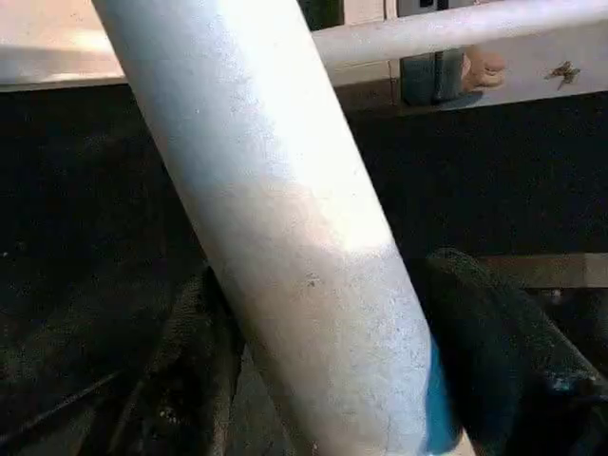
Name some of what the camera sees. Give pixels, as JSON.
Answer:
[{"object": "leg", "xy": [286, 218]}]

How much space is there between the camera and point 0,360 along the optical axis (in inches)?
6.06
